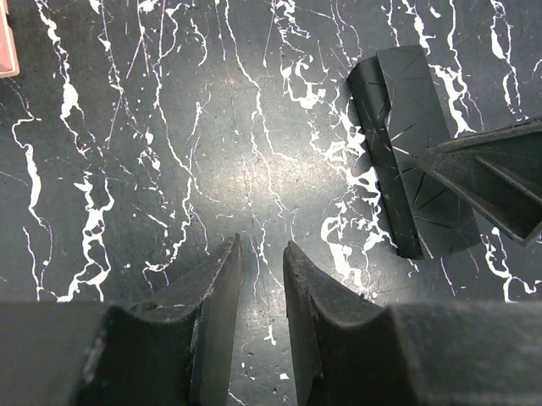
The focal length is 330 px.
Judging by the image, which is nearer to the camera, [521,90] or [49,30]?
[49,30]

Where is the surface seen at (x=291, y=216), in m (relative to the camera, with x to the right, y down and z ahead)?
(0.022, 0.009, 0.271)

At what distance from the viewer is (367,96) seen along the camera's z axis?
25.5 centimetres

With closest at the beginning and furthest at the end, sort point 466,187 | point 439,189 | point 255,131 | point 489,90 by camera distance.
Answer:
point 466,187 → point 439,189 → point 255,131 → point 489,90

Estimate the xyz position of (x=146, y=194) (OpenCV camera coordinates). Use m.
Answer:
(-0.093, -0.008, 0.260)

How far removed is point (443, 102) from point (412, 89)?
0.063m

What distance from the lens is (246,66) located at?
273 mm

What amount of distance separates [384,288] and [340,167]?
10.7cm

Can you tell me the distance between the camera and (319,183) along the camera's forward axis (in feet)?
0.900

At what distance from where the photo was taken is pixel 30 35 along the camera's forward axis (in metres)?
0.258

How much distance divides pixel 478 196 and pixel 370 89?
4.33 inches

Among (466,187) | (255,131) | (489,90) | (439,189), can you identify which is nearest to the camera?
(466,187)

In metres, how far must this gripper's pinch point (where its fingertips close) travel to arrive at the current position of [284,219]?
0.122

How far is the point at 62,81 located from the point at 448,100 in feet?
1.057

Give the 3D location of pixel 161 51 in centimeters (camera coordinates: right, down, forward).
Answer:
(-8.4, -12.5, 26.7)

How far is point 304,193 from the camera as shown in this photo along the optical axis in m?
0.273

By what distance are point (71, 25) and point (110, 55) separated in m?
0.038

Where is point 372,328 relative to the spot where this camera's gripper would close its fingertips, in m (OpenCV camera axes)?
(0.015, -0.004, -0.110)

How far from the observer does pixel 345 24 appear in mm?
283

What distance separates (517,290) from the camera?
0.940ft

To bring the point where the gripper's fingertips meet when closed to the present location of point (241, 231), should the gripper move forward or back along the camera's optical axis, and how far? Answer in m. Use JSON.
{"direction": "forward", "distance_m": 0.117}

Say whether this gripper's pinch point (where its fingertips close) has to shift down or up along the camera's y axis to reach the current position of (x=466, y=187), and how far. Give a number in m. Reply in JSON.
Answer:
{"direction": "up", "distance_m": 0.030}

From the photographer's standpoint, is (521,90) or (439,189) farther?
(521,90)

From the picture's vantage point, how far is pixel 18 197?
0.251m

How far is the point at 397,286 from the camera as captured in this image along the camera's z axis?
276 mm

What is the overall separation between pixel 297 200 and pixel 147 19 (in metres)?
0.191
